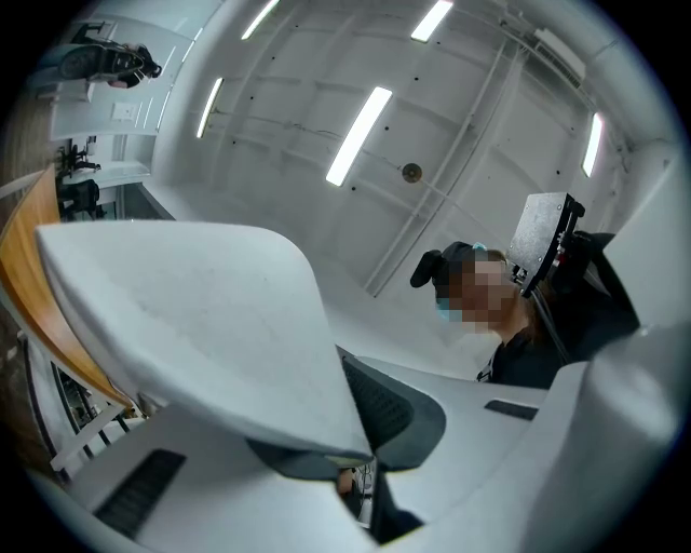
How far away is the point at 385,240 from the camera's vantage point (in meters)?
2.29

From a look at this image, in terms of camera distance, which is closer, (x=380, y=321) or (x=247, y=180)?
(x=380, y=321)

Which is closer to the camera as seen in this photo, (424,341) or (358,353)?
(358,353)

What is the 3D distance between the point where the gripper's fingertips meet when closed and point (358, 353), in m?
1.71

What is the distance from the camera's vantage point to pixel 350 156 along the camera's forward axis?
4.552 feet

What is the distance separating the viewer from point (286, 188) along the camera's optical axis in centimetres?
257.6

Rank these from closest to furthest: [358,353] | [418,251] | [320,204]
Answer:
[358,353]
[418,251]
[320,204]

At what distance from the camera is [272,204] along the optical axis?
275.7cm

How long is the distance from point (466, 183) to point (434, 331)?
216.9 cm

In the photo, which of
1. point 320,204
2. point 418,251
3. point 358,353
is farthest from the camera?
point 320,204

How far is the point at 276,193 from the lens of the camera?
8.723 feet

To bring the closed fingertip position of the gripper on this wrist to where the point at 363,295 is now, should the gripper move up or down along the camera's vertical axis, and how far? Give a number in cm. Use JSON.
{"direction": "down", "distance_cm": 23.3}

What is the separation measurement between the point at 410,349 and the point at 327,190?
2.61 m

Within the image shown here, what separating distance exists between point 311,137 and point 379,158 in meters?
1.45

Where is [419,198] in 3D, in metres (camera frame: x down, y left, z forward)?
(-1.028, -0.978, 1.917)

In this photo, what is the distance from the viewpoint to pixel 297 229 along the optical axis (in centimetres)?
275.9

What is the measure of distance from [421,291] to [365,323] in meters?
0.97

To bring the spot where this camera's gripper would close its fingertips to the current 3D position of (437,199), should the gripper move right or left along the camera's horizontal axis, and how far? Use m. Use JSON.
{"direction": "right", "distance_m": 1.158}

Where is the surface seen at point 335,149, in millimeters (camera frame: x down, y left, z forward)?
(-1916, 147, 2099)

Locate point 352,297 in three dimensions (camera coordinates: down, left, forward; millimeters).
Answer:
(303, -106, 2286)

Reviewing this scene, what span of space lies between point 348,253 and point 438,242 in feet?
4.38

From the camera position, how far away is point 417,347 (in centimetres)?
202.0

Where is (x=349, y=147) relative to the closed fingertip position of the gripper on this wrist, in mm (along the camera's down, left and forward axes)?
(-1317, -34, 1244)

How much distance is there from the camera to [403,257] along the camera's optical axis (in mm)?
2152

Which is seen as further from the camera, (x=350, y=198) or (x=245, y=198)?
(x=245, y=198)

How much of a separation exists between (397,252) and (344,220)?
938 millimetres

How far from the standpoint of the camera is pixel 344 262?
8.650 feet
